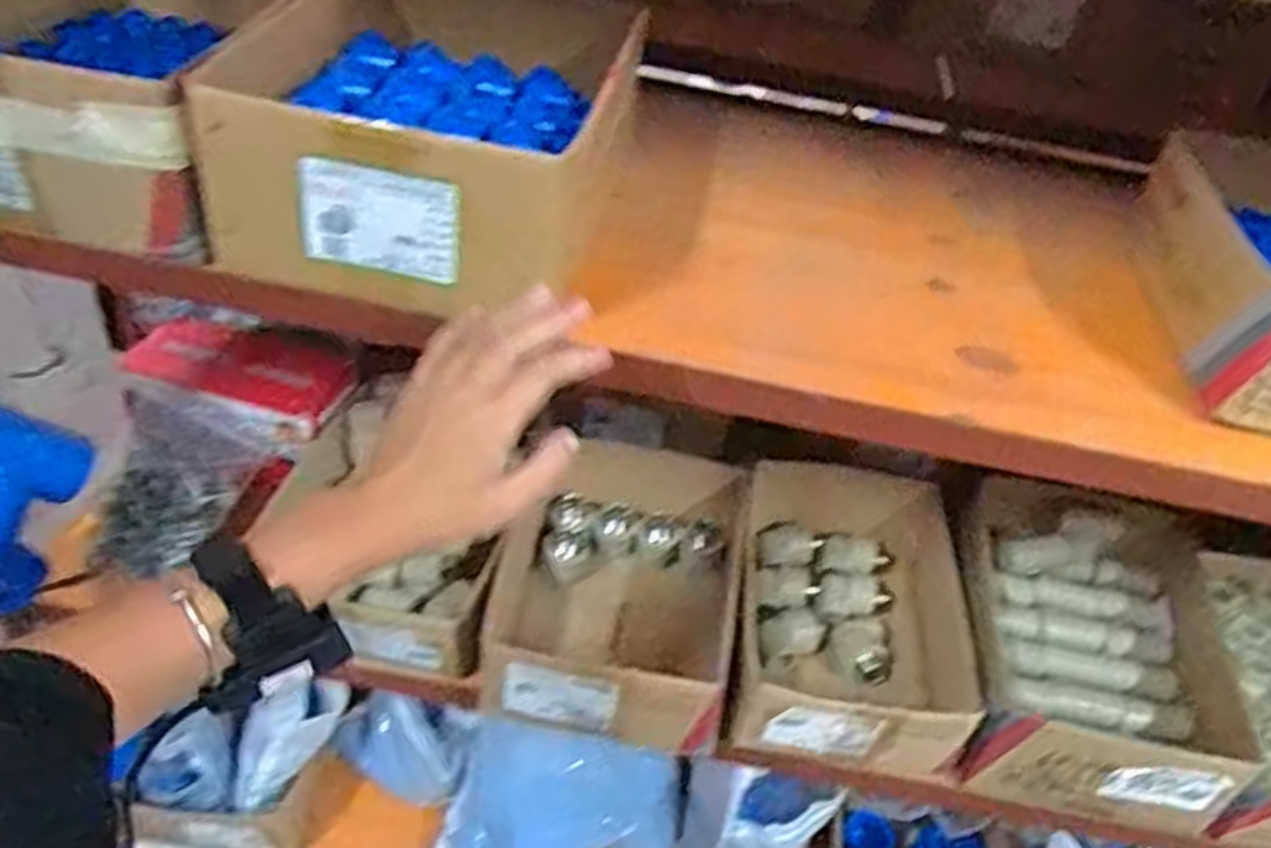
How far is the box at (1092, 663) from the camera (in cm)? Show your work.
Edges: (1113, 502), (1116, 833)
Actual size: about 31.3 cm
Apparent size = sqrt((1116 - 1113)^2 + (833 - 502)^2) = 331 px
Focal length: about 990 px
Distance from the camera = focal length * actual size / apparent size = 990 * 31.3 / 331 = 93.6 cm
